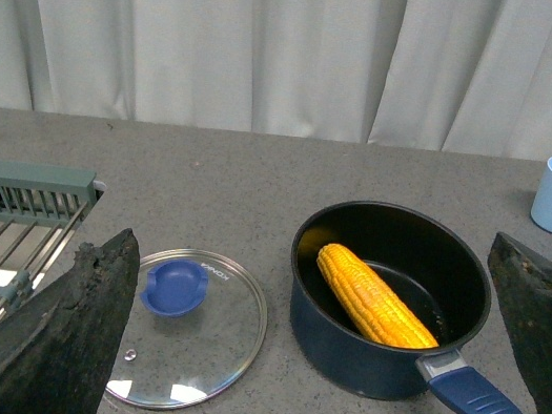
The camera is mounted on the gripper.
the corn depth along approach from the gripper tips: 16 cm
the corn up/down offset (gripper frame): Down 21 cm
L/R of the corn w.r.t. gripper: Right
